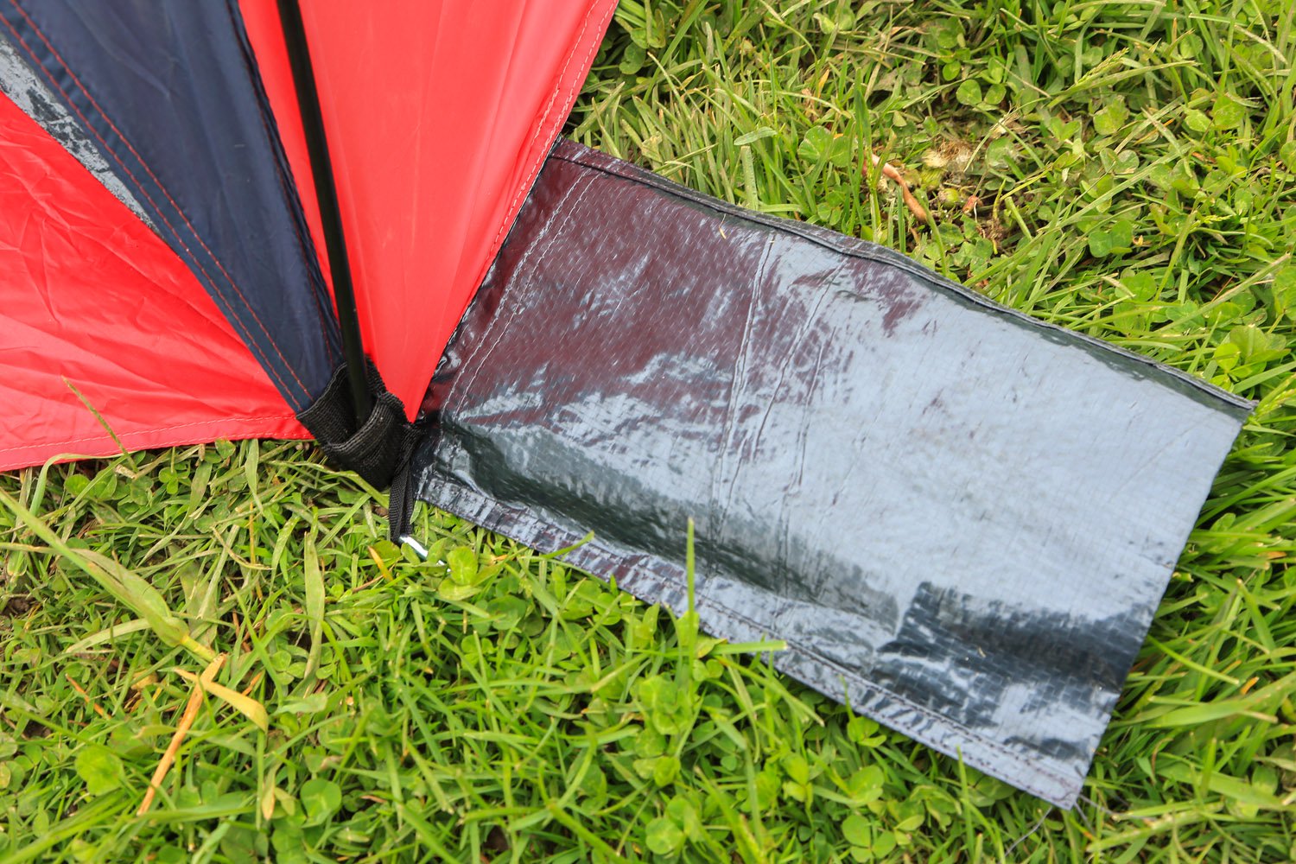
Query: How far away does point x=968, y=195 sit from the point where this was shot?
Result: I'd estimate 48.4 centimeters.
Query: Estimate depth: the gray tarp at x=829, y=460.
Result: 38.7 centimeters, roughly.
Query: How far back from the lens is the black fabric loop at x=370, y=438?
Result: I'd estimate 42.3 centimeters.
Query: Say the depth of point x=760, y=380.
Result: About 40.0 centimeters.
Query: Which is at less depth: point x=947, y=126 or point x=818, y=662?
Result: Point x=818, y=662 is nearer the lens.
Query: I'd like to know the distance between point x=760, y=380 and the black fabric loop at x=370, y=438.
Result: About 14.5 centimeters.
